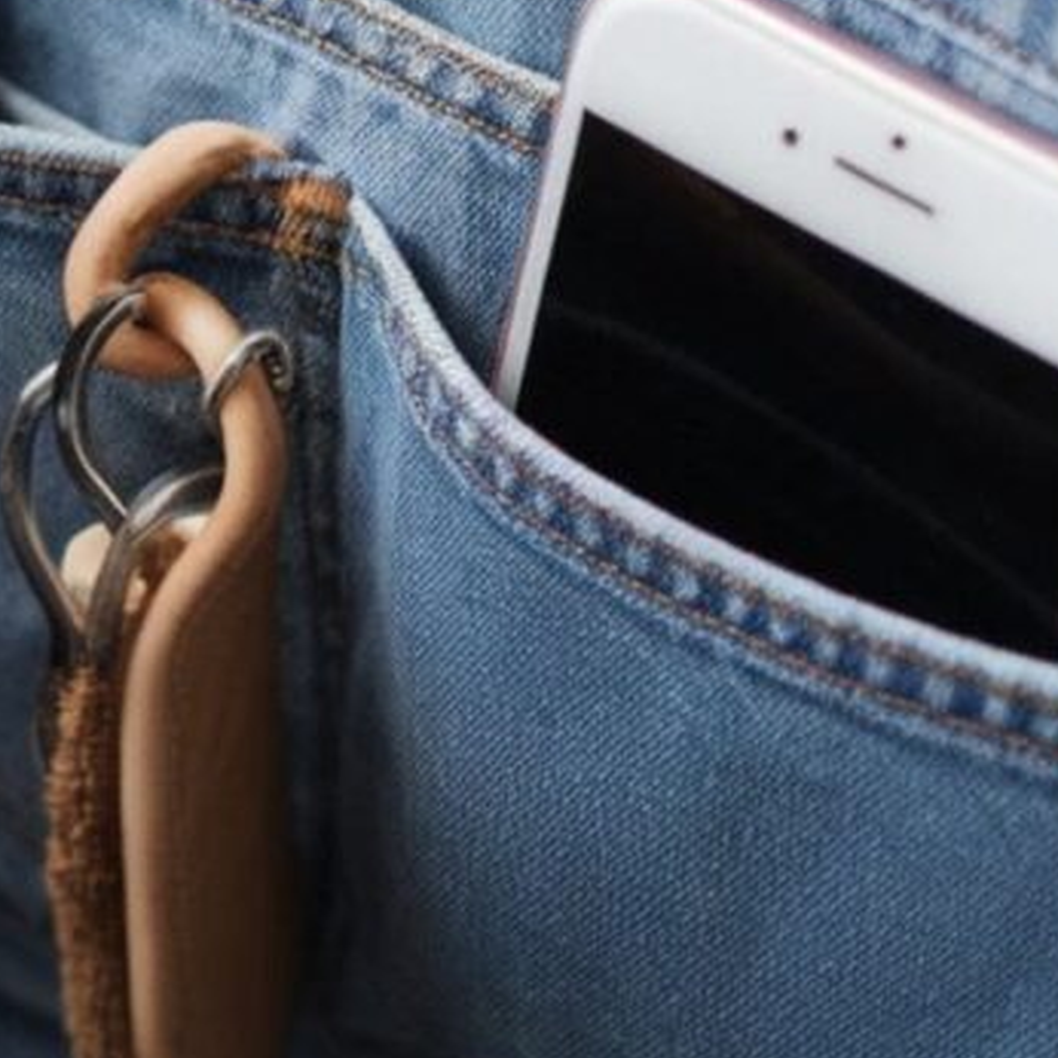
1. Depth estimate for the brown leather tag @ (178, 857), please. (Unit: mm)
Approx. 478 mm.
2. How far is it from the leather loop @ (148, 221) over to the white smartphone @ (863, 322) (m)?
Approx. 0.07 m.
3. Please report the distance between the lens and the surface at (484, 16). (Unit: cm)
Approx. 48 cm.
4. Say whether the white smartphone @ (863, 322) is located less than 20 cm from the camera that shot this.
No.
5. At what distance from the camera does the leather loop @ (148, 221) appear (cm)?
Approx. 47 cm.
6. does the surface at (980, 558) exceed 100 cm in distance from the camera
No.
